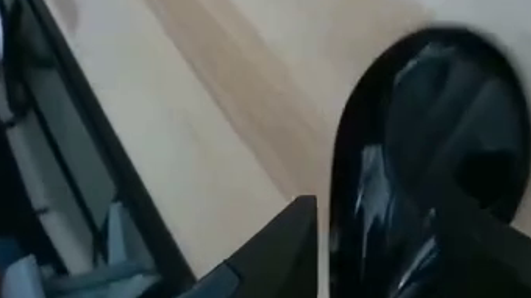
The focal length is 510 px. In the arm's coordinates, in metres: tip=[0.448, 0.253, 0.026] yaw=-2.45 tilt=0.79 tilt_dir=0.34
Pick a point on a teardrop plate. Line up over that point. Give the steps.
Teardrop plate: at (427, 194)
Spot straight below the gripper: (427, 208)
Error right in the image: about -0.001 m
Error up in the image: about 0.002 m
Image right, in the arm's axes = (cos(yaw), sin(yaw)) = (cos(-2.45), sin(-2.45)) = (-0.770, -0.638)
Image up, in the arm's axes = (-sin(yaw), cos(yaw)) = (0.638, -0.770)
Move = error right * image right + error up * image up = -0.001 * (-0.770, -0.638) + 0.002 * (0.638, -0.770) = (0.002, -0.001) m
Goal = tip + move = (0.448, 0.253) + (0.002, -0.001) = (0.450, 0.252) m
Length of the move = sqrt(0.002^2 + (-0.001)^2) = 0.002 m
Lined up to begin with (within 0.02 m)? 0.002 < 0.02, so yes
